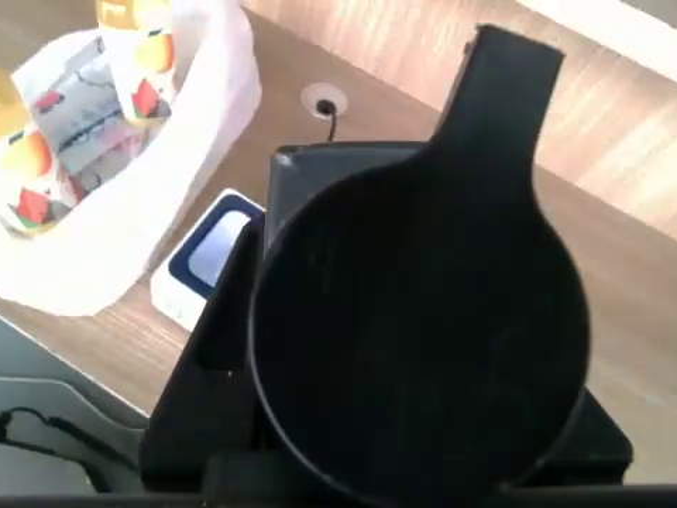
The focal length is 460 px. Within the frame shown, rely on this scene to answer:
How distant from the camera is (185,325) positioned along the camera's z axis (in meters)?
0.414

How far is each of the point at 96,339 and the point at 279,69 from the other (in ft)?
1.250

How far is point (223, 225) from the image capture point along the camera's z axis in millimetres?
442

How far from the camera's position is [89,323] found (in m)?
0.382

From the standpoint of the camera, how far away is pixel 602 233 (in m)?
0.572

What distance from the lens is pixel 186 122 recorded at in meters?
0.429

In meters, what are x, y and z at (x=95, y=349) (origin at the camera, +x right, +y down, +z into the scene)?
(-0.205, 0.081, 0.375)

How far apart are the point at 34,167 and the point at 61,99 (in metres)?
0.152

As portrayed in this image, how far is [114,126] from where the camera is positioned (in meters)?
0.476

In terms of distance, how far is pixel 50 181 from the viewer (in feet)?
1.212

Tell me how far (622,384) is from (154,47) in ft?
1.882

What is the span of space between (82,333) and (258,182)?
8.84 inches

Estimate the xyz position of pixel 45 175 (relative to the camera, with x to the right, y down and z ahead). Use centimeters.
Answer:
(-24.0, -6.4, 36.1)

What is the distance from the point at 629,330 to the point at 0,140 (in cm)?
62.0

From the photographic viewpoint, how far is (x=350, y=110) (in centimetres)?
57.0

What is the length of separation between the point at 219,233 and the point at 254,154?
117 millimetres

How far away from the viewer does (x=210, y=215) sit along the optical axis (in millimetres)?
444

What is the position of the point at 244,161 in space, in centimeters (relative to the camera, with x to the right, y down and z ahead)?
(-10.3, -10.1, 49.8)
